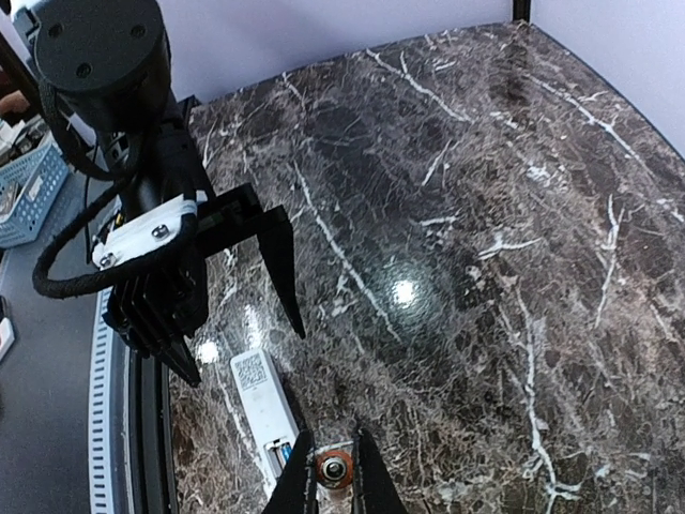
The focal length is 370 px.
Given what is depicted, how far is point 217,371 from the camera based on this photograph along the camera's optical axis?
34.3 cm

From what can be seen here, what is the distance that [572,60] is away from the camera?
0.481 m

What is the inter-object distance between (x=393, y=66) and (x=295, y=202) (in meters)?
0.316

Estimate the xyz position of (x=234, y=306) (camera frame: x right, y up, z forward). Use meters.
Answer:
(-0.103, -0.052, 0.378)

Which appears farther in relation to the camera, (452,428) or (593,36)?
(593,36)

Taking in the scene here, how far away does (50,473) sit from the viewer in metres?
0.307

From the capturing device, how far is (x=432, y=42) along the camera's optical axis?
577 millimetres

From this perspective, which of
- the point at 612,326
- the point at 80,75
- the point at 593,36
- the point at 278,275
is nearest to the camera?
the point at 80,75

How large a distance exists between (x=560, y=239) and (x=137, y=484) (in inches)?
19.86

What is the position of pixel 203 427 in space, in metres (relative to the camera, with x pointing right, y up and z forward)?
(-0.124, -0.164, 0.314)

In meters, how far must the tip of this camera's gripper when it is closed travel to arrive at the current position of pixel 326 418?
0.222

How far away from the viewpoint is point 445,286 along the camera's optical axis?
0.336 meters

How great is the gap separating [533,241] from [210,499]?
0.403 m

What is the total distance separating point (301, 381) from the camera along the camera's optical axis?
0.320 m

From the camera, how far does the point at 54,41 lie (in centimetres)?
10.0

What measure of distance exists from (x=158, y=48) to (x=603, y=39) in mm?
670

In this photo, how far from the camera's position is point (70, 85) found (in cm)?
10.5

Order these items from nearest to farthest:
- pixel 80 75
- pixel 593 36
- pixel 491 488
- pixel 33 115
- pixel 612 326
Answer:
pixel 80 75
pixel 491 488
pixel 612 326
pixel 593 36
pixel 33 115

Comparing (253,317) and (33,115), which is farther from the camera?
(33,115)

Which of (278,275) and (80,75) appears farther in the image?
(278,275)

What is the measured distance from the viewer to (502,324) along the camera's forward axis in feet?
0.995

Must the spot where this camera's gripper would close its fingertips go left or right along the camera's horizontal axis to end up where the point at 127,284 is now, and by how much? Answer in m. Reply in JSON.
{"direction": "left", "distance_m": 0.070}

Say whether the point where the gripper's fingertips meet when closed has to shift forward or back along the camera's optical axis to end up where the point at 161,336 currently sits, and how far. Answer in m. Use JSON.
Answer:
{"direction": "forward", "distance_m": 0.024}

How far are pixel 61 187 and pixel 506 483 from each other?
0.885 meters

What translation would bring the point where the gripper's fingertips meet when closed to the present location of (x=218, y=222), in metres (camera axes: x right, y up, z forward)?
(-0.060, 0.071, 0.093)

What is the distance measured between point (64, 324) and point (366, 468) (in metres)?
0.527

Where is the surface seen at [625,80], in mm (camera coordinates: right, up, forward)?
(477, 288, 415)
